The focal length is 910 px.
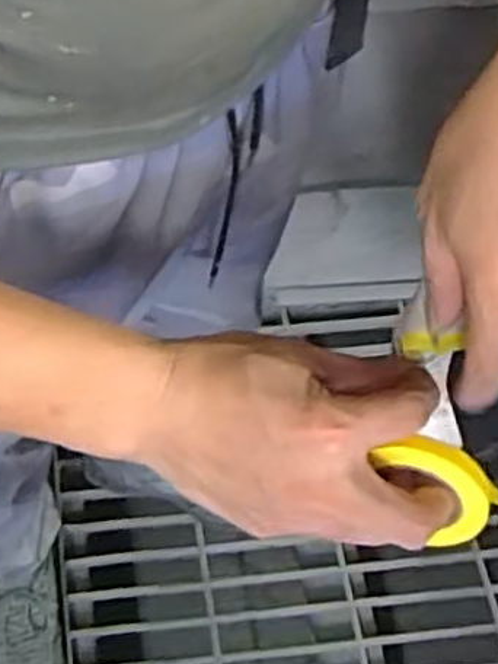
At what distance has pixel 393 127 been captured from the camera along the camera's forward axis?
919mm

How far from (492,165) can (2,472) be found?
45.4cm

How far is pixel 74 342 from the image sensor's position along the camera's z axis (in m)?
0.363

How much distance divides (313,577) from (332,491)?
0.836 metres

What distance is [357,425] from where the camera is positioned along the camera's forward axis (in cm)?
38.0

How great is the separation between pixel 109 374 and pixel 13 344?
45mm

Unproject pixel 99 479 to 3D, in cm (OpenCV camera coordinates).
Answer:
(-19.4, 18.8, 115.3)

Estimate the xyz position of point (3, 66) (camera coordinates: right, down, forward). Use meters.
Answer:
(-0.094, -0.102, 0.333)

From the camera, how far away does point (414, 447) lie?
0.406 meters

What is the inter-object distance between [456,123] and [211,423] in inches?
6.13

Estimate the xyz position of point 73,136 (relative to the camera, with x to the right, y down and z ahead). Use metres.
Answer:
(-0.079, -0.089, 0.398)

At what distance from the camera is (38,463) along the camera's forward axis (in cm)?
72.9

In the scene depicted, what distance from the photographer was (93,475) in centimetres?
115.3

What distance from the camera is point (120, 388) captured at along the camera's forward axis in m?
0.374

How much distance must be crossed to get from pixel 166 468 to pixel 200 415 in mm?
40

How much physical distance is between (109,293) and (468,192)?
8.87 inches

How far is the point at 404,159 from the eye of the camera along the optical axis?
0.960 m

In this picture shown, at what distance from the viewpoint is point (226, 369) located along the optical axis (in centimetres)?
39.3
